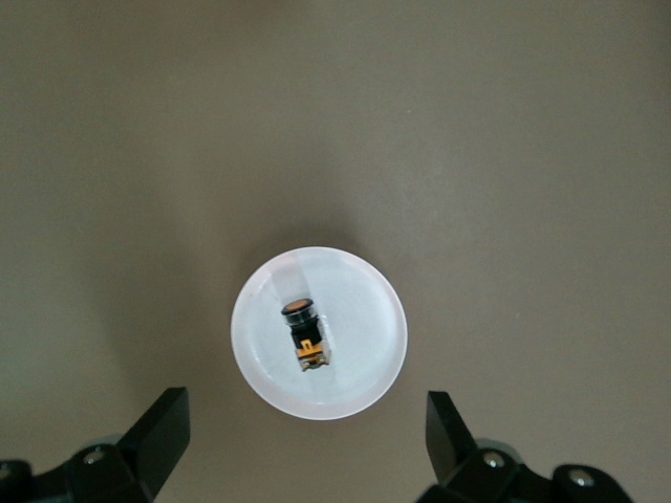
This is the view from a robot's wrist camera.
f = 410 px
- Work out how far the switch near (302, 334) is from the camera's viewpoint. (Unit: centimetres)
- Roughly 40.6 centimetres from the viewpoint.
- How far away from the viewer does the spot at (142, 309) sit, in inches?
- Looks like 18.1 inches.
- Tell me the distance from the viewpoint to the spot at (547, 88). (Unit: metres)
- It's about 0.403 metres away.
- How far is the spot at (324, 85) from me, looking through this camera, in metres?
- 0.422 metres from the camera.
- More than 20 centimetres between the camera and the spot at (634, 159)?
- yes
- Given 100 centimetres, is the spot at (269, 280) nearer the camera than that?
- yes
